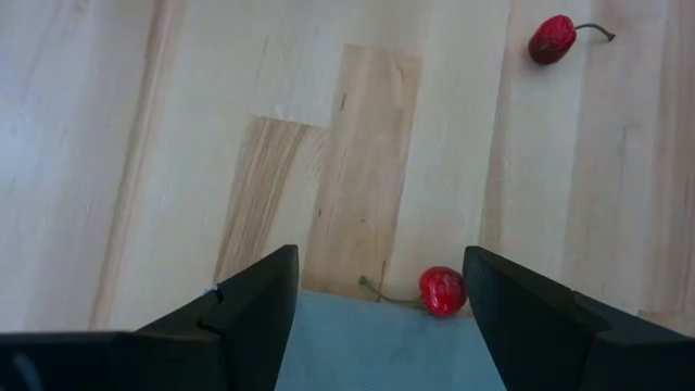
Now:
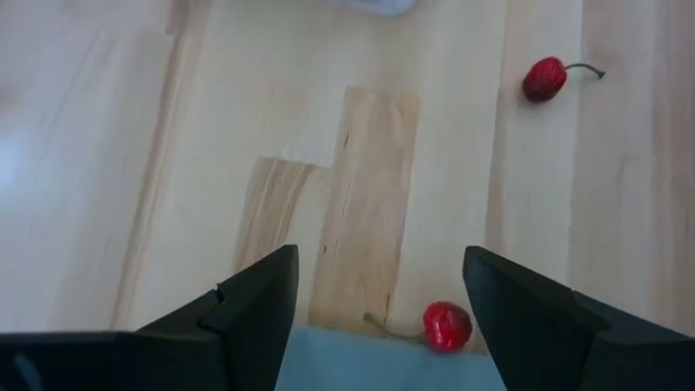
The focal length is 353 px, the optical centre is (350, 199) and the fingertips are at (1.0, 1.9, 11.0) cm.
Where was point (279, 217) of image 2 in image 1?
[272, 180]
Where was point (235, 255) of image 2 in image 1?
[226, 221]
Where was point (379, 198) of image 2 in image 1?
[376, 162]
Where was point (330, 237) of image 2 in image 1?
[325, 201]
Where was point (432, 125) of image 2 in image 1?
[434, 86]
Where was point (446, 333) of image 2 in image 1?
[442, 297]
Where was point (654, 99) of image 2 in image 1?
[663, 64]
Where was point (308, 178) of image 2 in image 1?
[303, 139]
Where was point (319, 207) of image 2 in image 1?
[314, 171]
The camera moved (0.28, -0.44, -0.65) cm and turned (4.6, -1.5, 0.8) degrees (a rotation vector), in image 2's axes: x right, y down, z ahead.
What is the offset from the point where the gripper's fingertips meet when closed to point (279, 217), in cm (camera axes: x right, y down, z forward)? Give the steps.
Match in image 1: (272, 180)
Lens distortion: small
With the camera's turn undone = (272, 180) rotated by (-4.6, 1.5, -0.8) degrees = (282, 209)
Disparity in y = 209 − 217 = -8 px, too small to triangulate
Estimated depth ≈ 19.0 cm
Right of the camera = (x − centre x) × depth ÷ focal length = (279 − 350) × 19.0 ÷ 353 = -3.8 cm
Down from the camera = (y − centre y) × depth ÷ focal length = (217 − 199) × 19.0 ÷ 353 = 1.0 cm
Offset = (right, down, depth) − fingertips = (-3.8, 1.0, 19.0) − (1.0, 1.9, 11.0) = (-4.8, -0.9, 8.0) cm
Between the fingers? no
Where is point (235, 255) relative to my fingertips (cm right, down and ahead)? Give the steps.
Match in image 1: (226, 221)
Lens distortion: small
With the camera's turn undone = (226, 221) rotated by (-4.6, 1.5, -0.8) degrees = (236, 251)
Disparity in y = 251 − 255 = -4 px, too small to triangulate
Estimated depth ≈ 18.7 cm
Right of the camera = (x − centre x) × depth ÷ focal length = (235 − 350) × 18.7 ÷ 353 = -6.1 cm
Down from the camera = (y − centre y) × depth ÷ focal length = (255 − 199) × 18.7 ÷ 353 = 3.0 cm
Offset = (right, down, depth) − fingertips = (-6.1, 3.0, 18.7) − (1.0, 1.9, 11.0) = (-7.1, 1.1, 7.7) cm
Between the fingers? no
